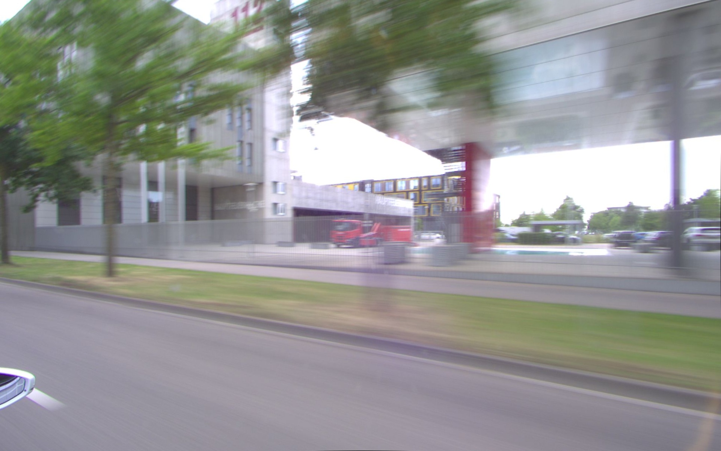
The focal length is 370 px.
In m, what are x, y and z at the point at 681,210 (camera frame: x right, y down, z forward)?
(8.94, -0.58, 10.28)

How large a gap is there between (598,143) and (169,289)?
2599cm

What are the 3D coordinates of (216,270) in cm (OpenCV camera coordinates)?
(-612, 157, 1563)

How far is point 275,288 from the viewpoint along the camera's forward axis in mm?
10364

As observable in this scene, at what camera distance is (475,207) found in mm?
23825

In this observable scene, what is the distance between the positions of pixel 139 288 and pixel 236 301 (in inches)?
149

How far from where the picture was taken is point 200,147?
15.3 meters

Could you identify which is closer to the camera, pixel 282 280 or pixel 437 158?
pixel 282 280

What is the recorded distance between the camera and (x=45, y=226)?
31911mm

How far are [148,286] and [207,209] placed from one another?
39.9 metres

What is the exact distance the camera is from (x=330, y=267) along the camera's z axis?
51.2ft

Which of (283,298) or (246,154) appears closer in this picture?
(283,298)

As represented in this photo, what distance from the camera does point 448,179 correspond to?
2671 centimetres

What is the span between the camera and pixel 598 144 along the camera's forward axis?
24394 millimetres

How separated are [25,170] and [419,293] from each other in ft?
70.9

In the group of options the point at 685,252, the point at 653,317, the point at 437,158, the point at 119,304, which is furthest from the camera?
the point at 437,158

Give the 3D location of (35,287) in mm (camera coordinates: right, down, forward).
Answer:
(-9890, 1603, 11203)

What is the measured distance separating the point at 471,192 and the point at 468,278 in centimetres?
1260

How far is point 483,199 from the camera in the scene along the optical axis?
994 inches

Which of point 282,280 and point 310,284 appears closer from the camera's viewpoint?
point 310,284

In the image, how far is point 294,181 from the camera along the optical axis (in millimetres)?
47489

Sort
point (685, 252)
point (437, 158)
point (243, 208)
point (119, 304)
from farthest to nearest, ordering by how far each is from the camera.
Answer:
1. point (243, 208)
2. point (437, 158)
3. point (685, 252)
4. point (119, 304)

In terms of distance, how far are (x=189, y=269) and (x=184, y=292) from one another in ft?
25.0
